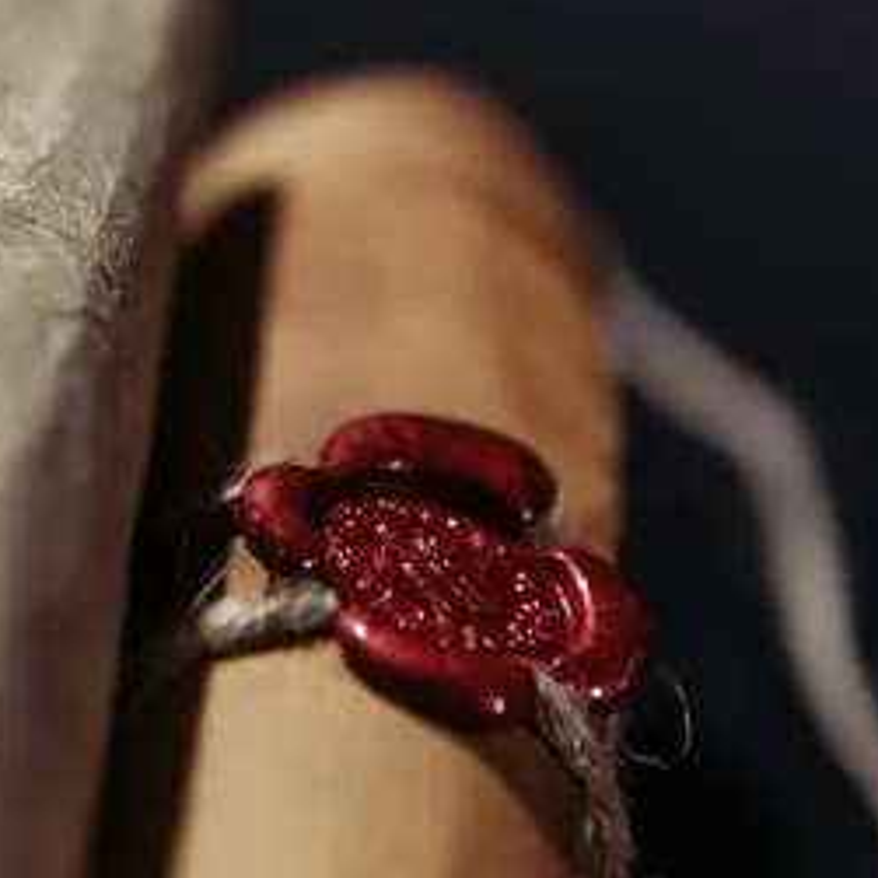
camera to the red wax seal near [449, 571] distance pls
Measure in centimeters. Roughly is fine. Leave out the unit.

26

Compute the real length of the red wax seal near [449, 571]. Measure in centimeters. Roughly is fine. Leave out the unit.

3

